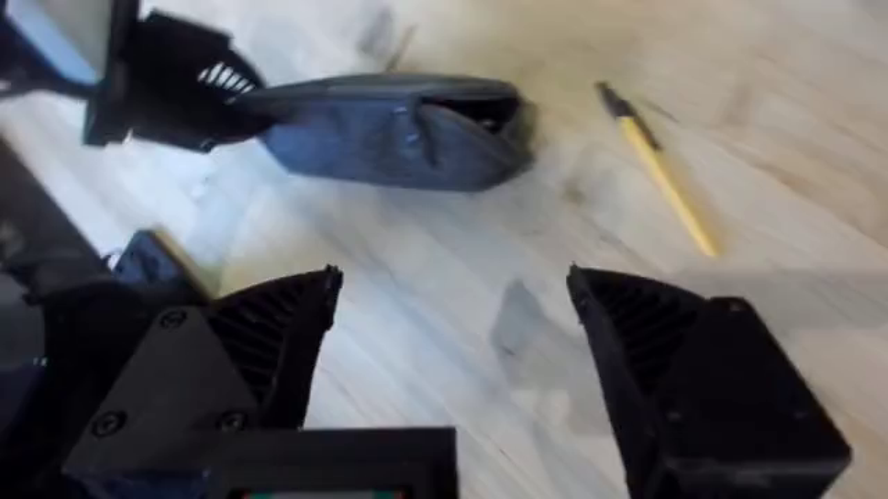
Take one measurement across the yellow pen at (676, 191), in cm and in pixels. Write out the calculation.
Real span: about 14.5 cm
Endpoints: (605, 84), (716, 252)
Apparent span = sqrt((716 - 605)^2 + (252 - 84)^2) = 201 px
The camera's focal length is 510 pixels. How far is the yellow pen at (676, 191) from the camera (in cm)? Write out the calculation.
Distance from the camera = focal length * real span / apparent span = 510 * 14.5 / 201 = 36.8 cm
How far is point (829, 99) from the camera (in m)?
0.328
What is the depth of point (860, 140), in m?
0.321
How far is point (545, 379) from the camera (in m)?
0.384
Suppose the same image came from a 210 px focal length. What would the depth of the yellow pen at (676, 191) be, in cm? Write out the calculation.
Distance from the camera = focal length * real span / apparent span = 210 * 14.5 / 201 = 15.1 cm
